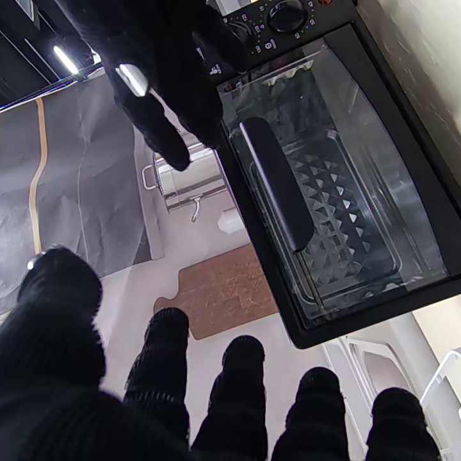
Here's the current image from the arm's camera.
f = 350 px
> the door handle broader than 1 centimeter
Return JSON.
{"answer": true}
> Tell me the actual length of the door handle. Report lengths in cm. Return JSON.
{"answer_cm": 12.8}
